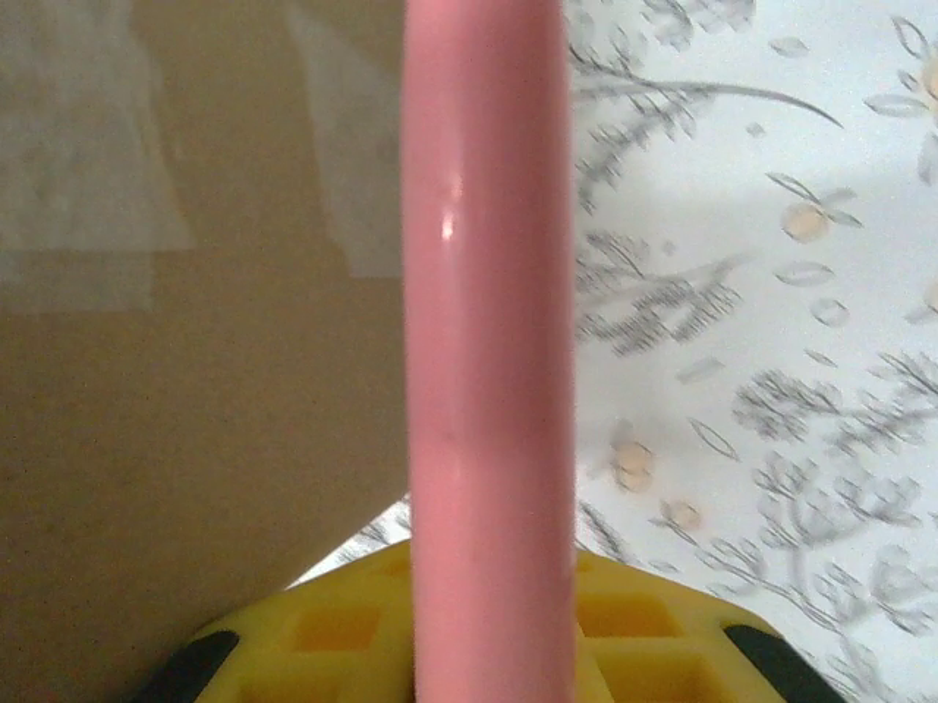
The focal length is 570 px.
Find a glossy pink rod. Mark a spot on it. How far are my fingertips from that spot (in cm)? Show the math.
Where the fingertips would meet: pixel (480, 569), depth ≈ 9.3 cm
Glossy pink rod: pixel (487, 106), depth ≈ 4.5 cm
Forward = object depth - fingertip depth = 4.5 - 9.3 = -4.8 cm
Right of the fingertips ≈ 0.0 cm
Down from the fingertips ≈ -5.5 cm
Straight-line distance = √(forward² + right² + down²) = √((-4.8)² + 0.0² + (-5.5)²) = 7.3 cm
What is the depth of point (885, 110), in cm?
13.0
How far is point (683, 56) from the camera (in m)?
0.144
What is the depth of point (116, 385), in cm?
6.1
